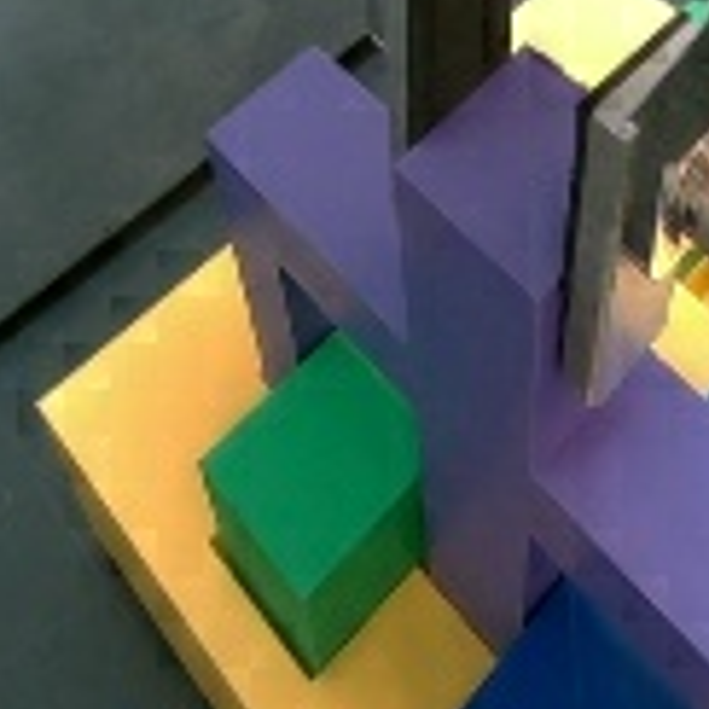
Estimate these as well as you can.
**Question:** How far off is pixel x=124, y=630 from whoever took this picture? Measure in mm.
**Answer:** about 277 mm

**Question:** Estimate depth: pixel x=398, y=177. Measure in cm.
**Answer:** about 14.3 cm

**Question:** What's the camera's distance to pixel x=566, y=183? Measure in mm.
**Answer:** about 135 mm

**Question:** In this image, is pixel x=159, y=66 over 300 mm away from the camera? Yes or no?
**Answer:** yes

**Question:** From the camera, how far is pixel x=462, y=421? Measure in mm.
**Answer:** about 162 mm

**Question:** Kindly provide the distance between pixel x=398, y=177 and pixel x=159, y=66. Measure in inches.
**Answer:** about 9.2 in

